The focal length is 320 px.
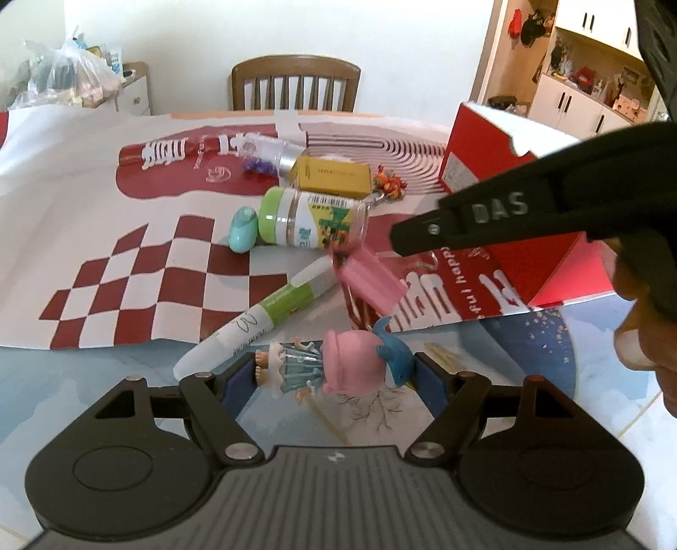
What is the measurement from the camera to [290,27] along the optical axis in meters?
0.814

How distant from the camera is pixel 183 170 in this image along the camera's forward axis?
31.9 cm

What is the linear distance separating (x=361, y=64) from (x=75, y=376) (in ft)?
3.986

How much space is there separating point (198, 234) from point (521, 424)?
0.823 feet

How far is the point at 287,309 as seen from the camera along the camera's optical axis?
0.645ft

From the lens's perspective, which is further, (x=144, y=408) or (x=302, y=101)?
(x=302, y=101)

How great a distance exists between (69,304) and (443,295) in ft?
0.977

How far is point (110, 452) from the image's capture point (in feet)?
0.161

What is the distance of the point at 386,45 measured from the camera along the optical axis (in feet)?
2.994

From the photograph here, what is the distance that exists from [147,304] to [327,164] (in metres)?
0.189

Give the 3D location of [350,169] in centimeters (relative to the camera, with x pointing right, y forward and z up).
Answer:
(1.3, 27.9, 10.3)

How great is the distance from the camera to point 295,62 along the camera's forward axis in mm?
890

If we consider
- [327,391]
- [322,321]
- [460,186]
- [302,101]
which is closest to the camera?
[327,391]

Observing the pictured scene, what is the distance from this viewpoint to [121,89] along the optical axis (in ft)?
1.837

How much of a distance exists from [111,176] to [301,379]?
14.34 inches

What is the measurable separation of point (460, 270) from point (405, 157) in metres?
0.206

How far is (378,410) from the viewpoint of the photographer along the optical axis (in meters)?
0.173

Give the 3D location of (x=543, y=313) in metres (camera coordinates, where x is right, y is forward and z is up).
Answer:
(0.187, 0.241, -0.029)

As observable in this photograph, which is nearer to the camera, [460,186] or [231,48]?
[460,186]

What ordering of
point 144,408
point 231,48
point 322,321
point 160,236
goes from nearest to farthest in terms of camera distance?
point 144,408 → point 322,321 → point 160,236 → point 231,48

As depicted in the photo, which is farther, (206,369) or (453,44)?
(453,44)

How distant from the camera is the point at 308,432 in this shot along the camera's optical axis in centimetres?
16.0

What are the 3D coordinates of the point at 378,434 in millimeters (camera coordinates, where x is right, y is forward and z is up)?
(24, 163, -86)
